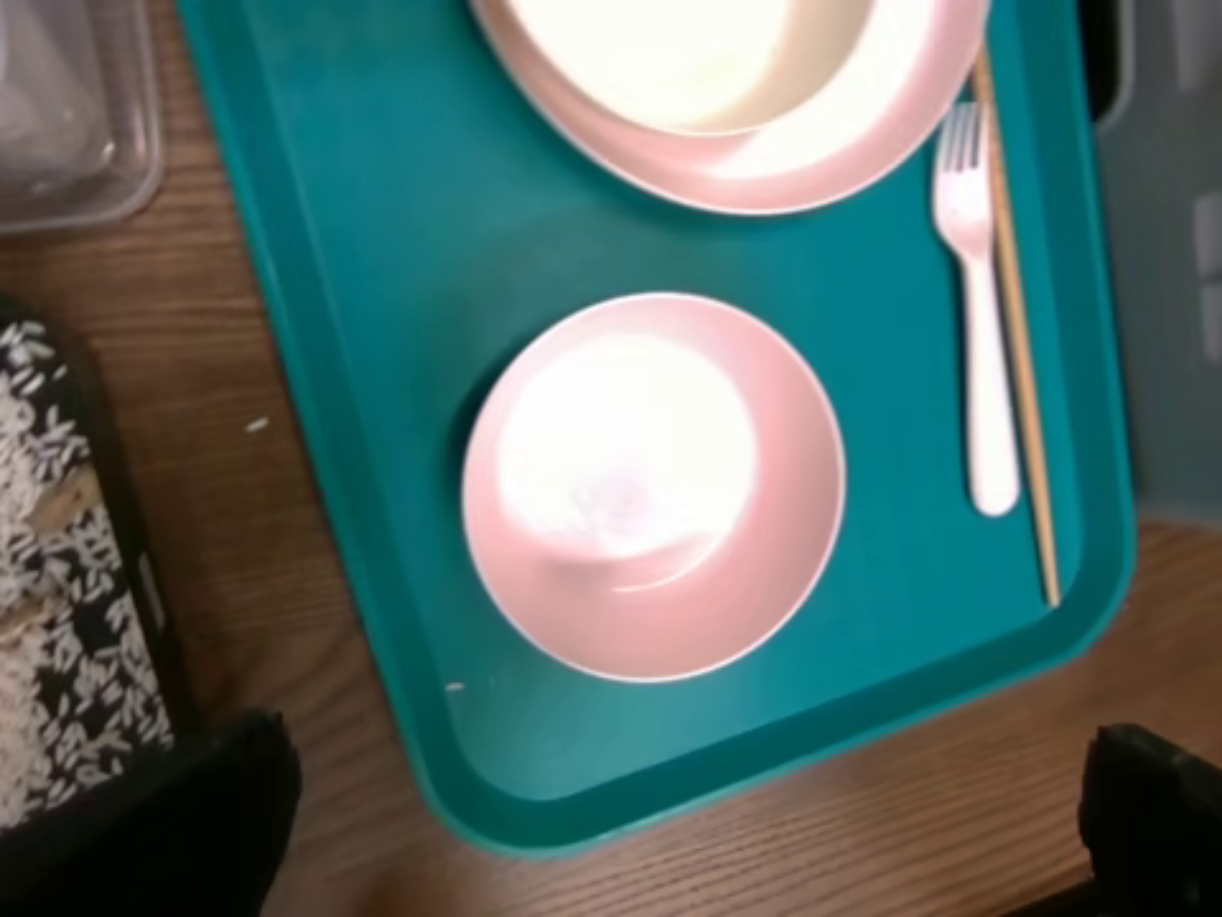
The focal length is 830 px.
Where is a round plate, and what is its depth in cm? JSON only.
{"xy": [647, 576], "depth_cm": 29.9}
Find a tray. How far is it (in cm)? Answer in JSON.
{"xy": [444, 230], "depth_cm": 27.1}
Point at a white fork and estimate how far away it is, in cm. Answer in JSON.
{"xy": [963, 217], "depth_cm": 31.8}
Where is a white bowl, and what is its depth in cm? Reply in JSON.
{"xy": [698, 67], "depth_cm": 28.1}
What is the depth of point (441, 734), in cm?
28.7
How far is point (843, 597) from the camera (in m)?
0.331
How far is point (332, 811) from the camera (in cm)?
28.7
